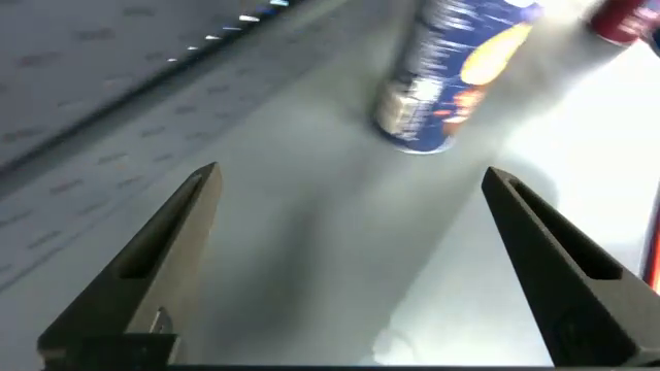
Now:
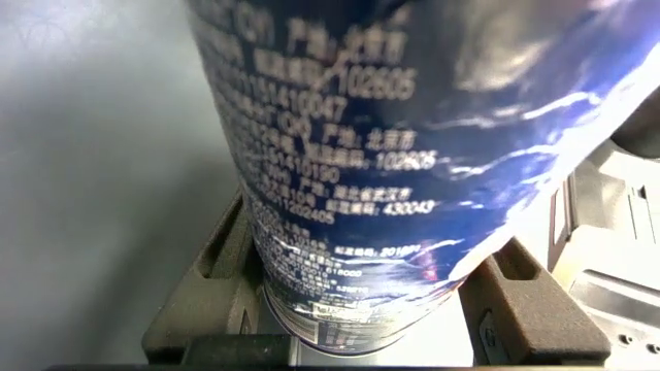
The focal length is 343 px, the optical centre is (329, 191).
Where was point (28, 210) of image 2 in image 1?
[368, 149]
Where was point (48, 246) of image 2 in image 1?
[380, 170]
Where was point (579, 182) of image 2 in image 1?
out of view
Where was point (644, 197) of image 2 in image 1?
out of view
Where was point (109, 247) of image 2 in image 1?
[410, 180]
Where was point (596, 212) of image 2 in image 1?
out of view
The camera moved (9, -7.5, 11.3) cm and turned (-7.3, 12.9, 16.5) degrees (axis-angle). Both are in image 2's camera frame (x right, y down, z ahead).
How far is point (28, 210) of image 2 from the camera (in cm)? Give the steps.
Match in image 1: (368, 149)
Lens distortion: small
With the camera's turn undone = (368, 149) rotated by (7.3, -12.9, -16.5) degrees = (271, 105)
Disparity in x = 271 - 28 = 243 px
Pixels from centre = 271 - 329 = -58 px
Depth = (focal length × move right - pixels from centre × move ahead) / disparity = (343 × 9 - (-58) × 11.3) / 243 = (3087 - (-655.4)) / 243 = 3742.4 / 243 = 15.4 cm
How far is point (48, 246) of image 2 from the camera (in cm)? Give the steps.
Match in image 1: (380, 170)
Lens distortion: small
With the camera's turn undone = (380, 170) rotated by (7.3, -12.9, -16.5) degrees = (289, 123)
Disparity in x = 289 - 48 = 241 px
Pixels from centre = 289 - 329 = -40 px
Depth = (focal length × move right - pixels from centre × move ahead) / disparity = (343 × 9 - (-40) × 11.3) / 241 = (3087 - (-452)) / 241 = 3539 / 241 = 14.7 cm
